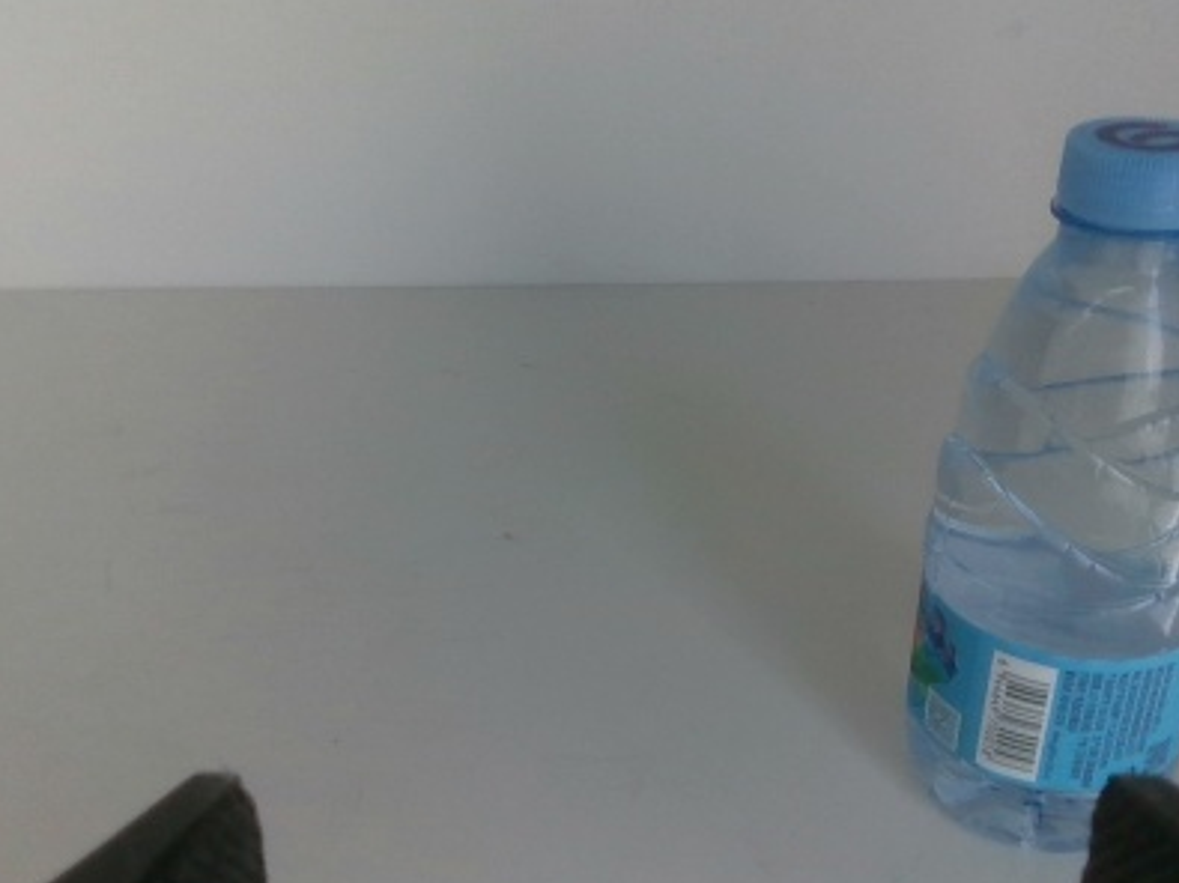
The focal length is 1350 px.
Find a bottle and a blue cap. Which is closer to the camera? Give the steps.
Bottle: pixel (1081, 523), depth ≈ 27.2 cm
Blue cap: pixel (1141, 165), depth ≈ 24.4 cm
Compare the depths: 24.4 < 27.2
Closer to the camera: blue cap
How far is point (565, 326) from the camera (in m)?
0.61
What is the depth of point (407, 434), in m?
0.52
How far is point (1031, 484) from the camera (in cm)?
27.6
